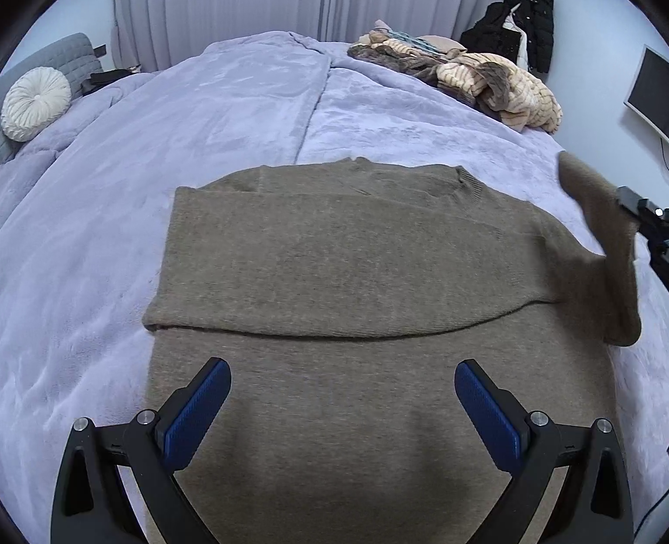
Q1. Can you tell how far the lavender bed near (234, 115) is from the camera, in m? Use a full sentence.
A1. From where the picture was taken, the lavender bed near (234, 115) is about 0.341 metres away.

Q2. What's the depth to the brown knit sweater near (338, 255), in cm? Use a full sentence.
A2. Measured from the camera, the brown knit sweater near (338, 255) is 20.1 centimetres away.

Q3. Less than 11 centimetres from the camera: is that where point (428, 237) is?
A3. no

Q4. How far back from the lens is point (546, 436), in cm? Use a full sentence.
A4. From where the picture was taken, point (546, 436) is about 4.9 centimetres away.

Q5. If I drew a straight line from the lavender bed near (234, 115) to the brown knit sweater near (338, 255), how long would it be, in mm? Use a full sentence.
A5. The direct distance between the lavender bed near (234, 115) and the brown knit sweater near (338, 255) works out to 309 millimetres.

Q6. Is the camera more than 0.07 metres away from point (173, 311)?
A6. yes

